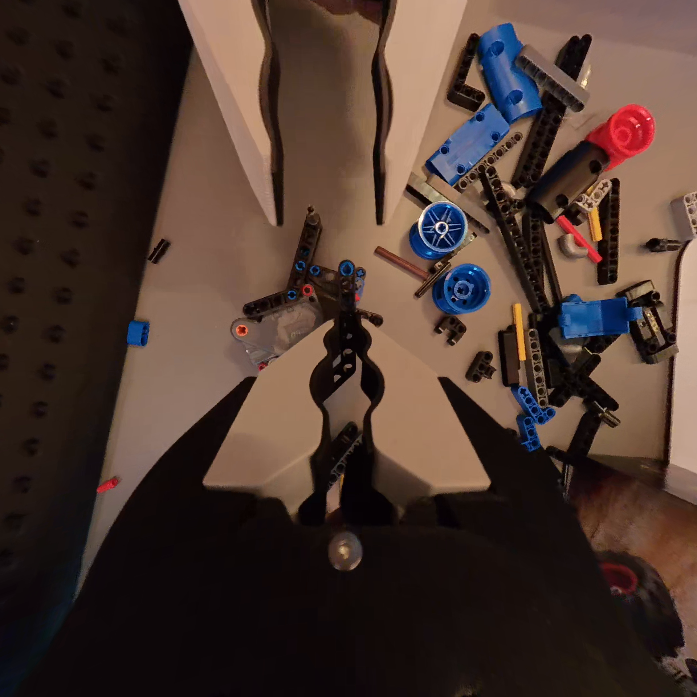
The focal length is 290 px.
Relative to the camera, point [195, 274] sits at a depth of 0.187 m.
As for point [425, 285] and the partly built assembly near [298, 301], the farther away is point [425, 285].
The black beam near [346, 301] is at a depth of 0.132 m.
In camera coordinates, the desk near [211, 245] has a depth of 0.187 m.
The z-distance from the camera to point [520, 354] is 0.202 m.
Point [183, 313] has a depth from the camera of 0.187 m.
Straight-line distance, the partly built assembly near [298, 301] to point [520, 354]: 0.155 m.
